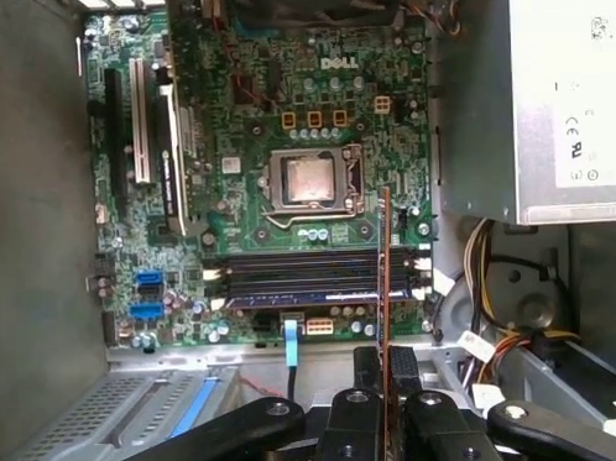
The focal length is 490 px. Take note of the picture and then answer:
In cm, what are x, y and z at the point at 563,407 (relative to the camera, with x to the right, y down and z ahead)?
(13.8, 9.6, 25.6)

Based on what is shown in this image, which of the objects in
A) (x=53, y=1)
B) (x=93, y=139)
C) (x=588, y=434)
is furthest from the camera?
(x=93, y=139)

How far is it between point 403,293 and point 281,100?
16.3 cm

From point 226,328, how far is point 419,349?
0.476 ft

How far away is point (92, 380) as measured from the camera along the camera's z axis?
1.176 feet

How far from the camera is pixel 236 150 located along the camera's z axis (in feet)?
1.176

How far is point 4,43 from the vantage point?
0.911 feet

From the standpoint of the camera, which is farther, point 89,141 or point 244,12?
point 89,141

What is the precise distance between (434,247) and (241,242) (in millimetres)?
144

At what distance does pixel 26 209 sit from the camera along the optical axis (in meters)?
0.293

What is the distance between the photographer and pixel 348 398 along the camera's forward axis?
0.396 feet

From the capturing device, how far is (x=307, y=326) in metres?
0.355

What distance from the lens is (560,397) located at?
25.9 centimetres

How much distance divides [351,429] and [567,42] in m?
0.192

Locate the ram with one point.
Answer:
[384,272]

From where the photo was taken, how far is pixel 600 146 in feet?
0.680

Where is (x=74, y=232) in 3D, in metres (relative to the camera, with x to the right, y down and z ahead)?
(-0.157, 0.001, 0.341)

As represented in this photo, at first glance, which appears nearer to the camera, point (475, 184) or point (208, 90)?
point (475, 184)
